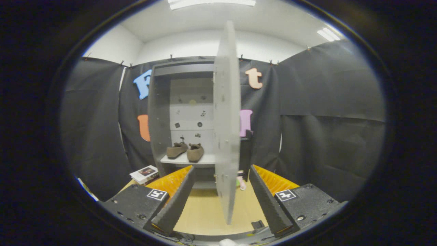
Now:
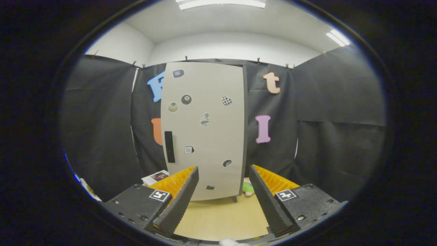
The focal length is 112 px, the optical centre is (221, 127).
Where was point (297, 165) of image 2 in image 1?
[282, 159]
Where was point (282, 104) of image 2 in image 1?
[264, 98]
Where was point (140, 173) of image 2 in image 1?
[129, 169]
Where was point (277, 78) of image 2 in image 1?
[259, 74]
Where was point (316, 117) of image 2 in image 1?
[299, 111]
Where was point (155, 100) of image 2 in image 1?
[141, 98]
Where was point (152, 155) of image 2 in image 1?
[139, 151]
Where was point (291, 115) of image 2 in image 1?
[273, 110]
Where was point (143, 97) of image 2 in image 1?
[130, 95]
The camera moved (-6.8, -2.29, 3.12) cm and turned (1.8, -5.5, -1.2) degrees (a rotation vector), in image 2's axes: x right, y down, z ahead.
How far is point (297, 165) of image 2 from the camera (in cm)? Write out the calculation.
In image 1: (282, 159)
Lens distortion: too large to triangulate
Depth ≈ 101.0 cm
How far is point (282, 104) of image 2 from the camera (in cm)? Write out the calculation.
In image 1: (264, 98)
Lens distortion: too large to triangulate
Depth ≈ 102.9 cm
